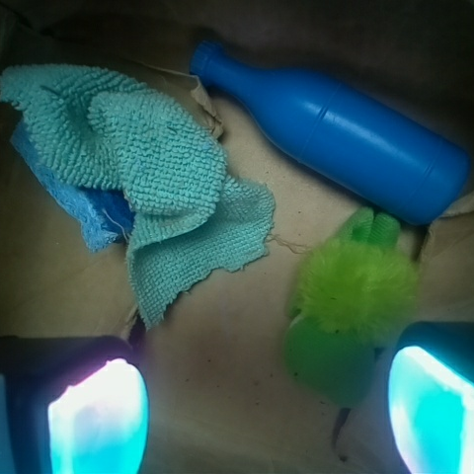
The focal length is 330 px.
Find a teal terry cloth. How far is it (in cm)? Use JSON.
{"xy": [106, 132], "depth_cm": 10.8}
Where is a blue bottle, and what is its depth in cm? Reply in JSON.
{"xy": [369, 148], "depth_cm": 11.1}
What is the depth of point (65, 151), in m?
0.104
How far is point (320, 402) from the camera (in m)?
0.142
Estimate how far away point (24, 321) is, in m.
0.157
